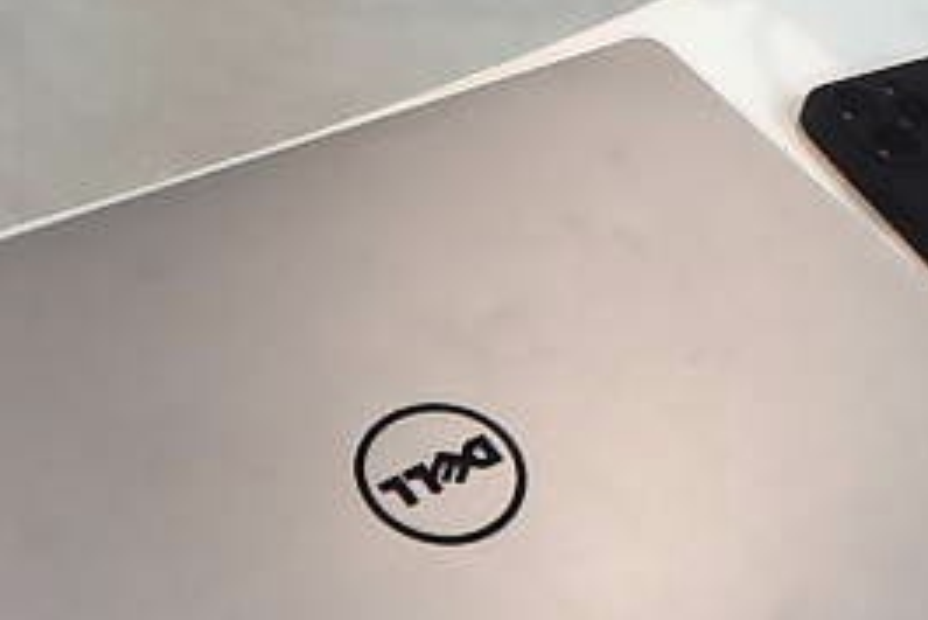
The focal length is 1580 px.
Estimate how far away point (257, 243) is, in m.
0.41
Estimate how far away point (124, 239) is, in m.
0.40
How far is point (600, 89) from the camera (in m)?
0.49
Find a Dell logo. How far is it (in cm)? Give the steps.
Pixel: (435, 464)
Opposite edges: (355, 474), (523, 474)
Apparent size = 523 - 355 = 168 px
Physical size ≈ 3.9 cm
Depth = focal length * physical size / apparent size = 1580 * 3.9 / 168 = 36.7 cm
